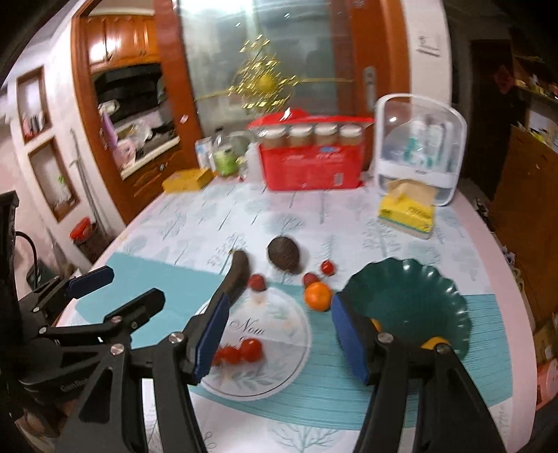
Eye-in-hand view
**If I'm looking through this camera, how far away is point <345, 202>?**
55.1 cm

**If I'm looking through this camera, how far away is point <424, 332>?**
25.3 cm

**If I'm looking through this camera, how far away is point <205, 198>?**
66.0 cm

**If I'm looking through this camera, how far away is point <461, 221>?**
43.6 cm

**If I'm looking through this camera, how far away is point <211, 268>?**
42.2 cm

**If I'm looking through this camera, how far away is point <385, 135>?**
44.9 cm

